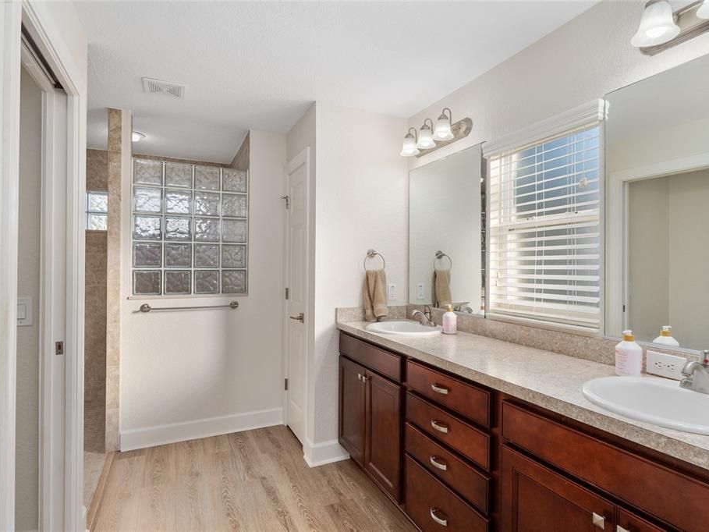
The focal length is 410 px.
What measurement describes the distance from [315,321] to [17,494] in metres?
1.54

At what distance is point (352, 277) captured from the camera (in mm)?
2687

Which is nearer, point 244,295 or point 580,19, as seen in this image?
point 580,19

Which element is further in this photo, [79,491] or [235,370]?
[235,370]

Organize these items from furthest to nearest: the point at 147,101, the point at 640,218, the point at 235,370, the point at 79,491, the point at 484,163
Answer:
1. the point at 235,370
2. the point at 147,101
3. the point at 484,163
4. the point at 79,491
5. the point at 640,218

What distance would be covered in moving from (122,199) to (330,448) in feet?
7.09

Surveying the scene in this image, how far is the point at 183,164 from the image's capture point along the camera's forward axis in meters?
3.03

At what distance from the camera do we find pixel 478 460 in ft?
4.72

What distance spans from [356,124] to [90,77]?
1534 mm

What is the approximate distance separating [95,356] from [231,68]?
2.73 metres

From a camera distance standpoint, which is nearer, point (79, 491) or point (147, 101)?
point (79, 491)

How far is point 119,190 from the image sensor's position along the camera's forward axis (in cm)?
277

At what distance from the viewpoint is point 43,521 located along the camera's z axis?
1.67m

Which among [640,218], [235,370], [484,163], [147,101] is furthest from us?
[235,370]

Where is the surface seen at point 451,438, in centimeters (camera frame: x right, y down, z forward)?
(38, 68, 159)

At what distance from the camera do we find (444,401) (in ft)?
5.35

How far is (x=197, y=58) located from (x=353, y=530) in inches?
96.6

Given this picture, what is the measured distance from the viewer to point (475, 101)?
2278 mm

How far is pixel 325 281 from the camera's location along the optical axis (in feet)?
8.55

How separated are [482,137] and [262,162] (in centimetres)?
173

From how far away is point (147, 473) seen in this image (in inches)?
98.6

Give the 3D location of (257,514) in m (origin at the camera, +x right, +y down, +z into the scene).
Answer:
(-0.49, 1.26, 2.08)

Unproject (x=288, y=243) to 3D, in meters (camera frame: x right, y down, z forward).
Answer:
(-0.50, -0.17, 3.15)
